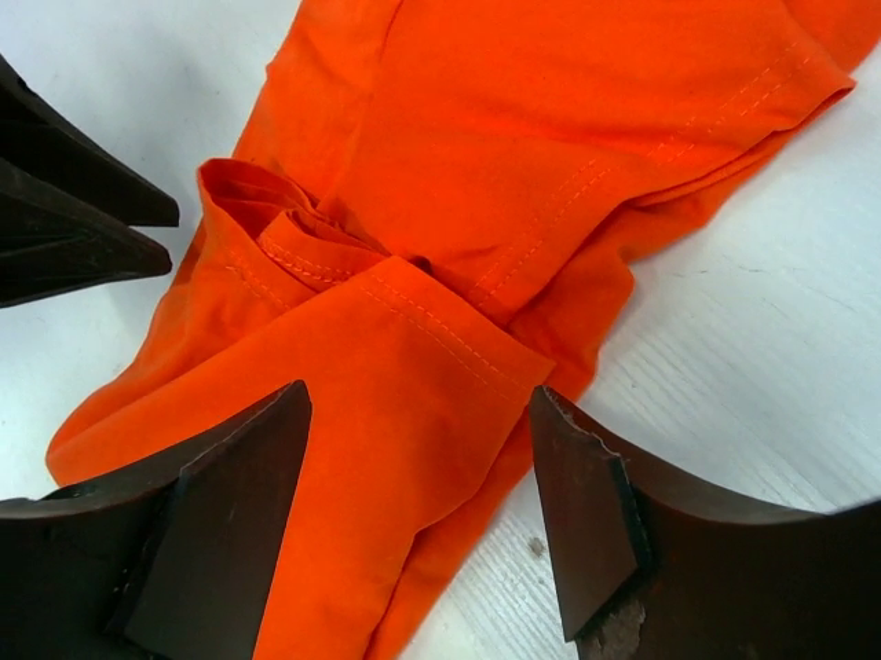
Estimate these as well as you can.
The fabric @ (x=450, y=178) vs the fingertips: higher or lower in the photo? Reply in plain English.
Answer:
In the photo, the fabric @ (x=450, y=178) appears higher than the fingertips.
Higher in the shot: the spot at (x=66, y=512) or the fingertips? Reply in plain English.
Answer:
In the shot, the fingertips appear higher than the spot at (x=66, y=512).
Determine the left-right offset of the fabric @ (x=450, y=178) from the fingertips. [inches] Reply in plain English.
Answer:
Just about 0.4 inches to the right.
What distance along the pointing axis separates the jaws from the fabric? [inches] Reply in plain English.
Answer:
Roughly 3.4 inches ahead of the tips.
